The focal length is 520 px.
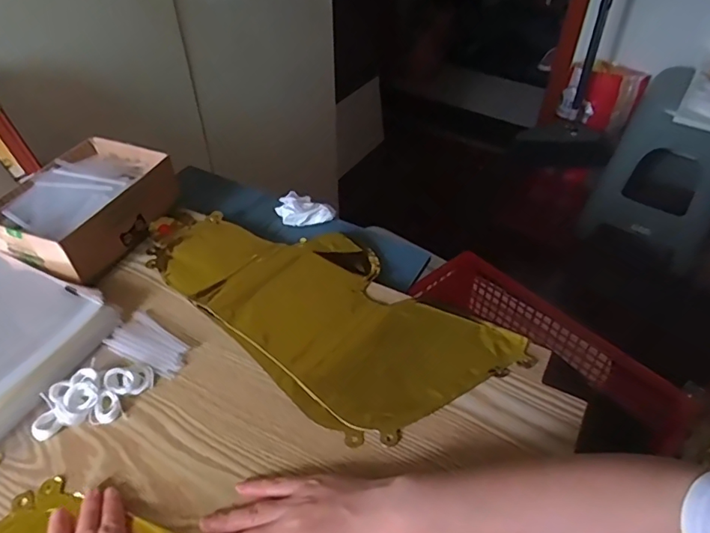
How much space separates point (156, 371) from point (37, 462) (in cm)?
11.6

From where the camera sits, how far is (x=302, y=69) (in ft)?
5.103

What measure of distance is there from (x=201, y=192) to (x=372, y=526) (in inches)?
20.64

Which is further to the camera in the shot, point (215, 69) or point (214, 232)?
point (215, 69)

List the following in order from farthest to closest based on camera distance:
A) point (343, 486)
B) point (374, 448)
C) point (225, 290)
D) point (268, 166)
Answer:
1. point (268, 166)
2. point (225, 290)
3. point (374, 448)
4. point (343, 486)

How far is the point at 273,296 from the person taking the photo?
557 mm

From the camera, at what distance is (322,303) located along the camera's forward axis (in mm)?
554

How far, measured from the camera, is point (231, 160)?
175.6 cm

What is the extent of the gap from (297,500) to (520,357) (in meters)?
0.257

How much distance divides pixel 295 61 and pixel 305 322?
4.022 ft

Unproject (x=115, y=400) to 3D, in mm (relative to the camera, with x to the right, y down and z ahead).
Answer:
(-217, 122, 469)

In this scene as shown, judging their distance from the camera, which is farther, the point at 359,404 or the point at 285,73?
the point at 285,73

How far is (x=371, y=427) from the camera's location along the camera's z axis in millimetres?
455

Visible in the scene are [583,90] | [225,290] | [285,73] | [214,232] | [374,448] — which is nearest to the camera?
[374,448]

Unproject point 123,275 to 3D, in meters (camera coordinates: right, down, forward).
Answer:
(-0.269, 0.010, 0.599)

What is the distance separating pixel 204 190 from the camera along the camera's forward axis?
737 millimetres

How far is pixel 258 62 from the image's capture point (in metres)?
1.580

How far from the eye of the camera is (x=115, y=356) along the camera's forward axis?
19.98 inches

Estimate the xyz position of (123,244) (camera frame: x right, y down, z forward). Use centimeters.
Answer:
(-27.3, -2.6, 60.9)

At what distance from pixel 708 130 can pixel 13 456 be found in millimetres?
1940

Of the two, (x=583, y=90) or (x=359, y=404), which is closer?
(x=359, y=404)

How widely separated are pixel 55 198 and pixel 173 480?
0.357 meters

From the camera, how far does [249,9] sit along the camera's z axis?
1528 millimetres
